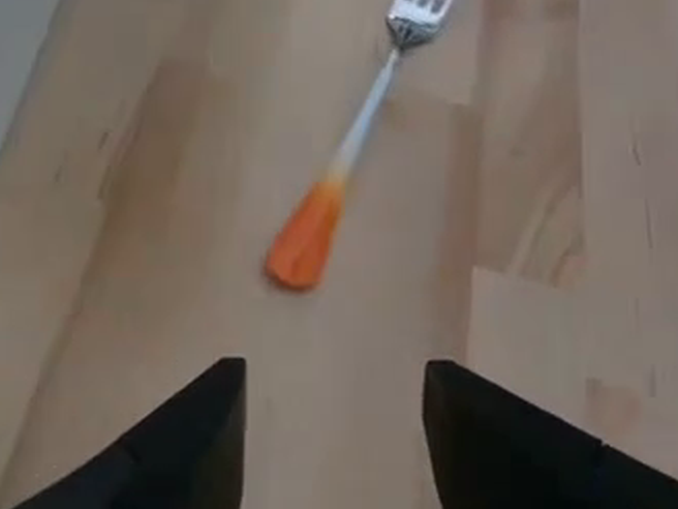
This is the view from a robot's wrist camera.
Query: Estimate the extra distance from the camera to the surface at (251, 19) compared with the surface at (170, 311). Reply in plain English.
Result: 7.1 centimetres.
Query: How much distance separates the camera from the surface at (497, 445)? Reply in plain English.
Result: The camera is 8.0 centimetres from the surface at (497, 445).
Query: For this image, determine the depth of the surface at (178, 282). Reply in plain English.
Result: I'd say 23.1 centimetres.
Query: I want to know how far the surface at (656, 286) is from the camera. Reply in plain English.
Result: About 28.0 centimetres from the camera.
Query: I'd like the distance from the camera to the surface at (141, 75). Reply in plain English.
Result: It's 26.9 centimetres away.
Query: what depth is the surface at (182, 427) at
Reply in plain English.
Result: Around 7.6 centimetres.
Query: Tell me how far it is between the surface at (251, 19) and the surface at (170, 311). Reply in plain English.
Result: Roughly 14.3 centimetres.
